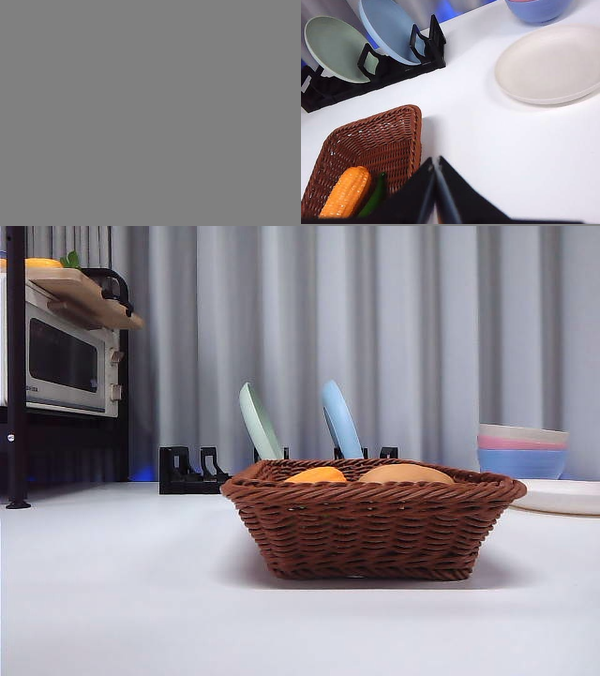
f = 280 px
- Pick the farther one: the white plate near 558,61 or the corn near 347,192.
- The white plate
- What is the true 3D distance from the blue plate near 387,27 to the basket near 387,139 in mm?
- 277 mm
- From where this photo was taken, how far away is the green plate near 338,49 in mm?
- 665 mm
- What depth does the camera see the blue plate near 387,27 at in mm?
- 636 mm
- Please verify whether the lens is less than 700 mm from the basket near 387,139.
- Yep
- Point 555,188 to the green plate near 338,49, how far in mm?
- 562 mm
